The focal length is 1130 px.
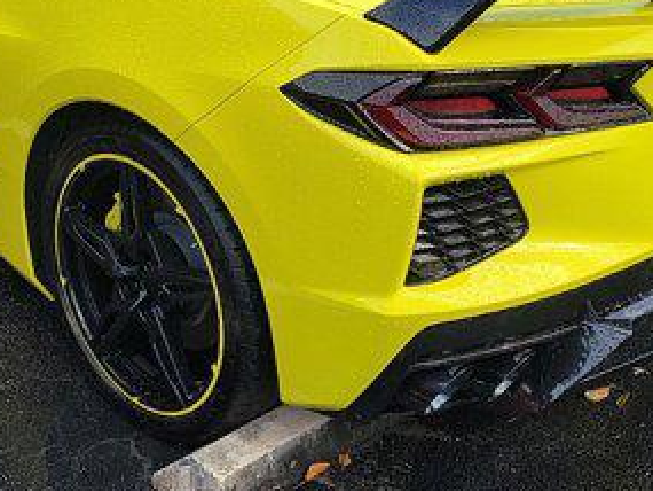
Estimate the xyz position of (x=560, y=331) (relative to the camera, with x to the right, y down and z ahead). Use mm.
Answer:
(451, 163, 2256)

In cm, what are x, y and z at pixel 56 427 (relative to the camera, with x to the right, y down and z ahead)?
(-68, 46, 287)

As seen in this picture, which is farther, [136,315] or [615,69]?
[136,315]

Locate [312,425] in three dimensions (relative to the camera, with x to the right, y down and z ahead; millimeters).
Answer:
(-34, 413, 2683)

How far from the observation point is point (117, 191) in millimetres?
2691

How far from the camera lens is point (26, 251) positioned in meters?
2.99

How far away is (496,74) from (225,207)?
63cm

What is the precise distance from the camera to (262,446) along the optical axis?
2.61 meters

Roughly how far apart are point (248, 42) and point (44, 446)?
118 cm

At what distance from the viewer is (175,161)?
95.1 inches

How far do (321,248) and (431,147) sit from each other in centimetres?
29

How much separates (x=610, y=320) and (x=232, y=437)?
89cm

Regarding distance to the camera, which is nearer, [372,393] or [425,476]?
[372,393]

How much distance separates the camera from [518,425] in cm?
297

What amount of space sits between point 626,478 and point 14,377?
5.21ft

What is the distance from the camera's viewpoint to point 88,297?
288 centimetres

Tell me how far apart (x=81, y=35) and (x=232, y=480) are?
41.5 inches

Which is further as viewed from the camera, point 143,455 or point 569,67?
point 143,455

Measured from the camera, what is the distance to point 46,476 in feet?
8.81

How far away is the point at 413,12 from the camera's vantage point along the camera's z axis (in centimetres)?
205

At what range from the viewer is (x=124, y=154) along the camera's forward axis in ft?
8.34
